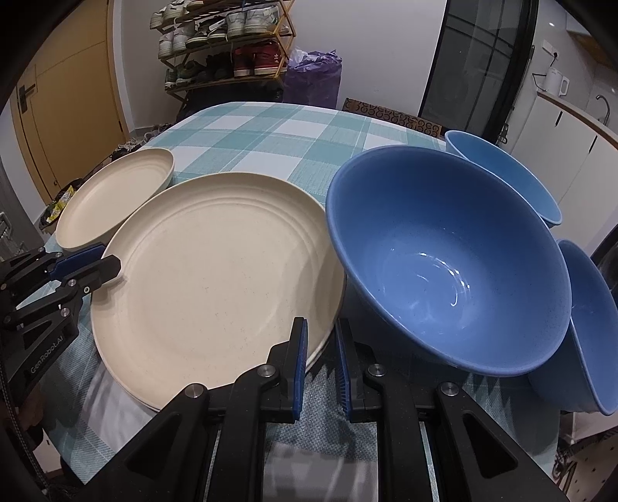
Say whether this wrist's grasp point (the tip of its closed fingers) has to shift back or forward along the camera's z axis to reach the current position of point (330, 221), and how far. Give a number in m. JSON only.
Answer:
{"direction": "back", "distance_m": 0.029}

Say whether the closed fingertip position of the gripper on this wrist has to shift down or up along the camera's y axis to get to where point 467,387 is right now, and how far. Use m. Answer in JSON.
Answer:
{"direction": "down", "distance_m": 0.054}

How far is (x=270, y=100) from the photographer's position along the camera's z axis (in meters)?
0.900

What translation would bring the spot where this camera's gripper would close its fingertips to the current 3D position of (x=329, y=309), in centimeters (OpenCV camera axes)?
(0.4, -1.2, 0.7)

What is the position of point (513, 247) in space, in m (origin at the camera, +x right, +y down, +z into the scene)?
(0.152, -0.015, 0.140)

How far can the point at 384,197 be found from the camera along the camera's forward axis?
167 millimetres

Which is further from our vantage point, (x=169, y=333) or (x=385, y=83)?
(x=385, y=83)

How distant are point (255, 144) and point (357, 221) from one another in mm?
255

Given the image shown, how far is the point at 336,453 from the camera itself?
10.9cm

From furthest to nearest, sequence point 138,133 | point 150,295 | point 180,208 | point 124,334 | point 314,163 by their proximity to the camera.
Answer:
point 138,133, point 314,163, point 180,208, point 150,295, point 124,334

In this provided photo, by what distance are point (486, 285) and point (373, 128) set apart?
368 millimetres

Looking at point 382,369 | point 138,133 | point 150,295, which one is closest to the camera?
point 382,369

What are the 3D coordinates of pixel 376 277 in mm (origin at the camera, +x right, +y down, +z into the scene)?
(40, 8, 166)

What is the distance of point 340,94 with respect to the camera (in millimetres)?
945

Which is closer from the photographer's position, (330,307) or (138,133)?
(330,307)

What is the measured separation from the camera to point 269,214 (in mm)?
194

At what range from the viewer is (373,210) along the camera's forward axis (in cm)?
16.3

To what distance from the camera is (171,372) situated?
0.385 feet

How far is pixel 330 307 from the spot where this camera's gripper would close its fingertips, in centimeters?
1.5

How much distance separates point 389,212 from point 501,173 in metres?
0.229

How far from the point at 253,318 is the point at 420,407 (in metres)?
0.118

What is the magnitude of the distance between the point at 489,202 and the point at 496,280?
0.210ft

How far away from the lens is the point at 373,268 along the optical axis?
167 mm

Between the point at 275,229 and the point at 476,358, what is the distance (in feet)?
0.567

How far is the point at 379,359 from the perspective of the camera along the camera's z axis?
0.482ft

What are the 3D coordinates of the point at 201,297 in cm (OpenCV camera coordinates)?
(-8.7, 2.2, 15.6)

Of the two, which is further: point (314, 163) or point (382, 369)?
point (314, 163)
